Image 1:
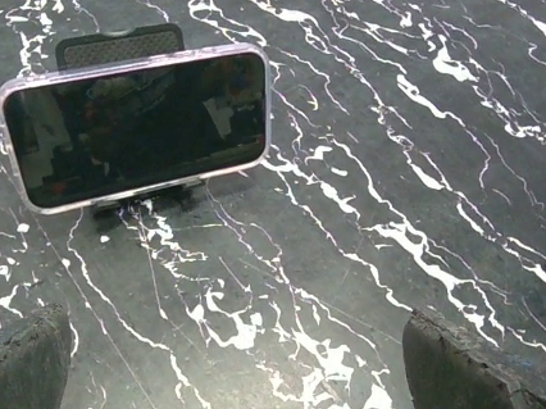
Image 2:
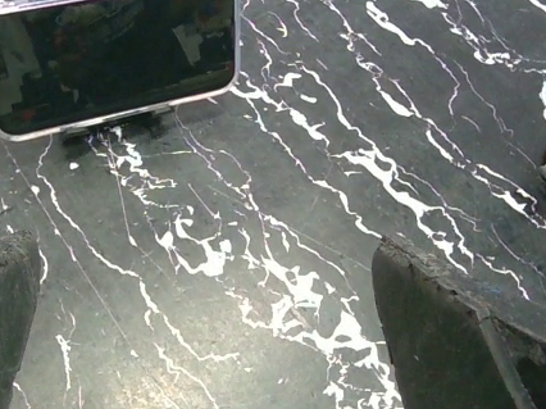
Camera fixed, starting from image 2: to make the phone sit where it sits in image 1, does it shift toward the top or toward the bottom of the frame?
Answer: toward the bottom
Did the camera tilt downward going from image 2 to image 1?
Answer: no
